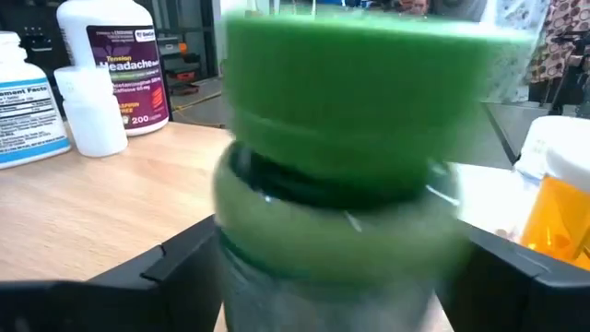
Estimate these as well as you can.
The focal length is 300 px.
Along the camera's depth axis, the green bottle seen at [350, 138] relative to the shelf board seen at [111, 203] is closer.
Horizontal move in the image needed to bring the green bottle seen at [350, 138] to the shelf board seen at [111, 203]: left.
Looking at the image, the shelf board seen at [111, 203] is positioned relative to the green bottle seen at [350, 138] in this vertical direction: down.
